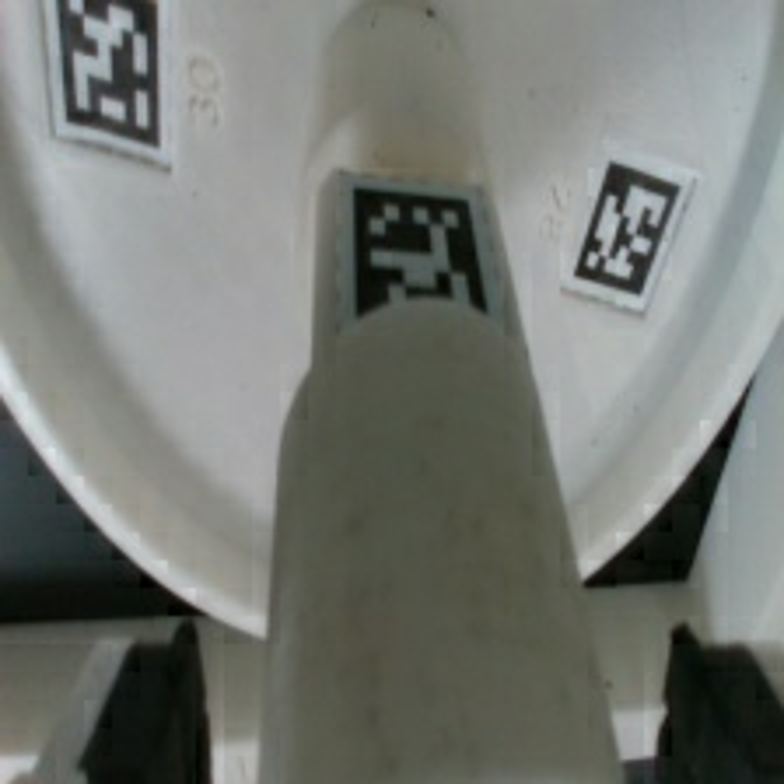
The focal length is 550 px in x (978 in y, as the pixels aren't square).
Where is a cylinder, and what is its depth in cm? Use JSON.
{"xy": [428, 624], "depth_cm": 5.7}
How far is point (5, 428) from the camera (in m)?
0.17
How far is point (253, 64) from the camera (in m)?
0.12
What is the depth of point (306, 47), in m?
0.12
